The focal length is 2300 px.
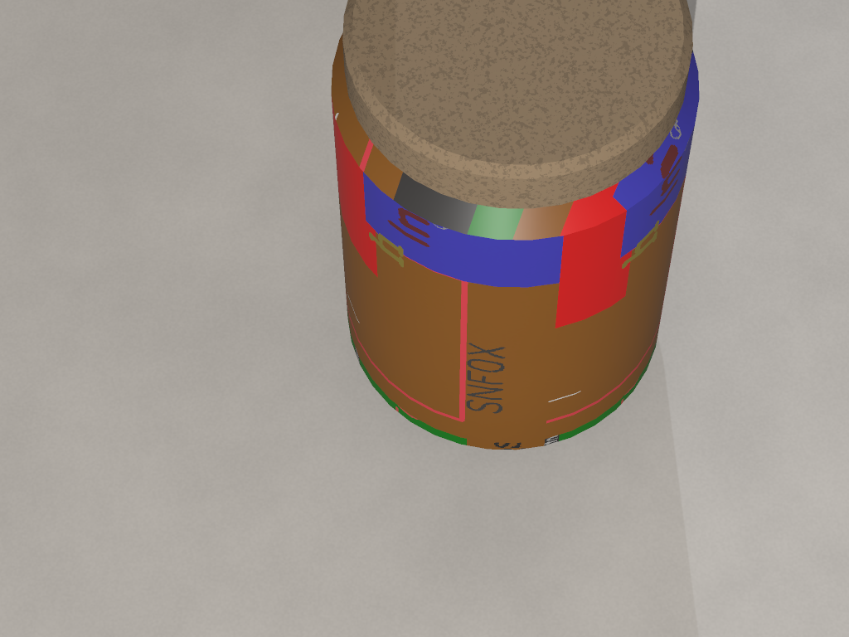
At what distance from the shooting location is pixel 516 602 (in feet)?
1.742

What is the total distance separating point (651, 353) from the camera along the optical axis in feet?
1.804

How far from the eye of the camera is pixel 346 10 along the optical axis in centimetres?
46.2

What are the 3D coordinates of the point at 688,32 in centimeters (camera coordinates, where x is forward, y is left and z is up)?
(45.8, -5.3, 5.7)

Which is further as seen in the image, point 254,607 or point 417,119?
point 254,607

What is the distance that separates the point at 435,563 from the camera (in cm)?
53.6

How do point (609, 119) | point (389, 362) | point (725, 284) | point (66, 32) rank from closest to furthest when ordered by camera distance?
point (609, 119) < point (389, 362) < point (725, 284) < point (66, 32)

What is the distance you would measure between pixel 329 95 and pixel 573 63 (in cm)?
15.5

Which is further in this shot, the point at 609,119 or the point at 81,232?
the point at 81,232

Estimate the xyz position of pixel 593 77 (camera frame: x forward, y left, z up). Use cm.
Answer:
(45.2, -3.3, 4.7)

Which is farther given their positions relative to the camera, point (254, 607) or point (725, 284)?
point (725, 284)

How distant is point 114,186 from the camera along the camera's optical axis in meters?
0.586

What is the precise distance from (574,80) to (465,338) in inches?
2.81

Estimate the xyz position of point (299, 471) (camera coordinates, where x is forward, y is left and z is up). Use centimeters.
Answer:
(54.7, 3.0, -3.6)

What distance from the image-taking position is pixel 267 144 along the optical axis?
1.941 feet

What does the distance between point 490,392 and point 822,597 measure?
92mm

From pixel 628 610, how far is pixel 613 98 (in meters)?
0.137

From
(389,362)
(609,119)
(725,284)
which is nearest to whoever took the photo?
(609,119)

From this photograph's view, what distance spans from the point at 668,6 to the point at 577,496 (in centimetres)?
13.5

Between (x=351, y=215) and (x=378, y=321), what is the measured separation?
0.113 ft

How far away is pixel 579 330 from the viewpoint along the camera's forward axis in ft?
1.630

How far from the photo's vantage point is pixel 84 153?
0.591 m

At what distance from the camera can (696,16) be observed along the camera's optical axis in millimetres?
610
